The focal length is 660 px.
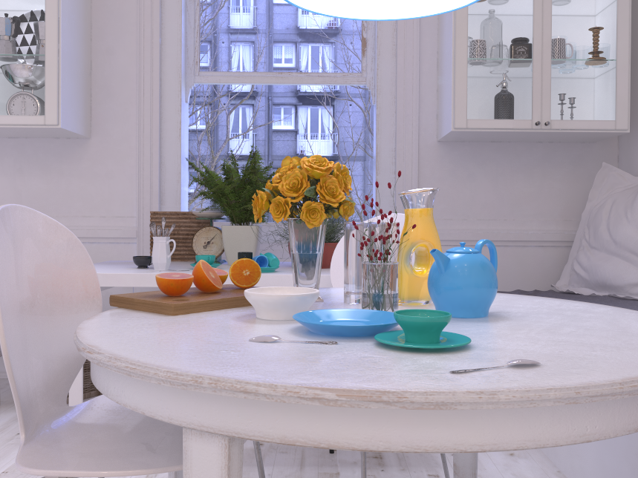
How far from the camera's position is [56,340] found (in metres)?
1.30

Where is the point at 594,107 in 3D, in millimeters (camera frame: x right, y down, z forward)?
(1266, -602, 3001)

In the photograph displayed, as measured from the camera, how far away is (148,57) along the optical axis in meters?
3.40

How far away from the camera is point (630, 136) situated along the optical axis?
10.7 feet

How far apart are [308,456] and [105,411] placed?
112 cm

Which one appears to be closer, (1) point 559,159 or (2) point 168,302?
(2) point 168,302

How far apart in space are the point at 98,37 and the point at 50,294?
2.48m

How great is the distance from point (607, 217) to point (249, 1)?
7.06ft

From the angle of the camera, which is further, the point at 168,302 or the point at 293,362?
the point at 168,302

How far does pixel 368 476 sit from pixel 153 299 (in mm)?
1113

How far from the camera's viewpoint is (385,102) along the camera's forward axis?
3438 millimetres

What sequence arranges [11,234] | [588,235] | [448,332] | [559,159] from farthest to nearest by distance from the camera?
[559,159] → [588,235] → [11,234] → [448,332]

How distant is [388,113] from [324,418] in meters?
2.83

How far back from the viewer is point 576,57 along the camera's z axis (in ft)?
9.83

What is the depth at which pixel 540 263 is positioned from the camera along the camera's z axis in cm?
342

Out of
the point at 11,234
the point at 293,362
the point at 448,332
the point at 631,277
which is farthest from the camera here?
the point at 631,277

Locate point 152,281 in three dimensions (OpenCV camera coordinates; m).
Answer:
(-0.61, 0.16, 2.42)

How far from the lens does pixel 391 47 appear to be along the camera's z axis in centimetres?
343

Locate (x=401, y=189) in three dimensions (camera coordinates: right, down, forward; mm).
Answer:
(428, -257, 3413)

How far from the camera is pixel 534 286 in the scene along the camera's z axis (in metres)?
3.42

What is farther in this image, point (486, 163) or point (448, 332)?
point (486, 163)

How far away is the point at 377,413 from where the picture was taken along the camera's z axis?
760 mm

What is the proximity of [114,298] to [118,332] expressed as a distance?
34cm
